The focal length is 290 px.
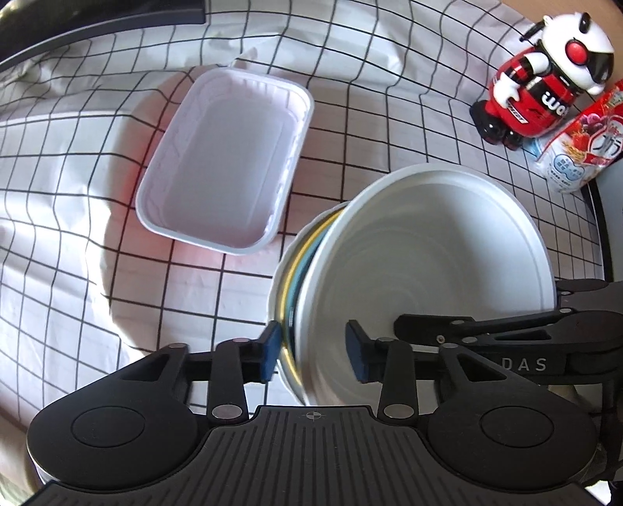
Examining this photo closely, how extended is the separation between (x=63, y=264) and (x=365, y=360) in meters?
0.285

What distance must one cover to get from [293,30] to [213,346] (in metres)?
0.335

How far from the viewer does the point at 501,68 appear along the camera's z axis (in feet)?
0.794

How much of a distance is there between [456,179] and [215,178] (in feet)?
0.676

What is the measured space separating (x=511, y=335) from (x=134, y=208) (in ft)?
0.921

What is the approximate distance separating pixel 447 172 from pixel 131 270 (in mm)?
239

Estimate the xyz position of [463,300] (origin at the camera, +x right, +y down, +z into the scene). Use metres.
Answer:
(0.092, 0.027, 0.159)

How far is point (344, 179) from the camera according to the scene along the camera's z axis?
0.898ft

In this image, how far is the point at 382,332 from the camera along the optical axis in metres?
0.157

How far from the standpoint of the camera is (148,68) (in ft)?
0.858

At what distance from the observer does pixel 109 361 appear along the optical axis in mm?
202

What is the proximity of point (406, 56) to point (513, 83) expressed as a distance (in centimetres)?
12.8

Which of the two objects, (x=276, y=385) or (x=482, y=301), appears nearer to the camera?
(x=482, y=301)

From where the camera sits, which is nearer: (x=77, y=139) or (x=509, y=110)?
(x=77, y=139)

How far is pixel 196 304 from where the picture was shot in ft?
0.749

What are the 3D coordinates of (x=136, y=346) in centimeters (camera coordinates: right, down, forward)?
(-14.4, 7.5, 20.2)

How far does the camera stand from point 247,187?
0.255 meters

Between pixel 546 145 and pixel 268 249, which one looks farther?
pixel 546 145

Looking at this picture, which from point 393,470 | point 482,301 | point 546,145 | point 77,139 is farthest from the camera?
point 546,145

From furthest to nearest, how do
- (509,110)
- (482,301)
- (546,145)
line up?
(546,145) → (509,110) → (482,301)

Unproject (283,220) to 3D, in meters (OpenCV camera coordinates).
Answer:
(-0.025, -0.032, 0.256)

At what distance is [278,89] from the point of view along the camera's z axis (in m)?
0.251

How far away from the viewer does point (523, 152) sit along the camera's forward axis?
34.0 centimetres
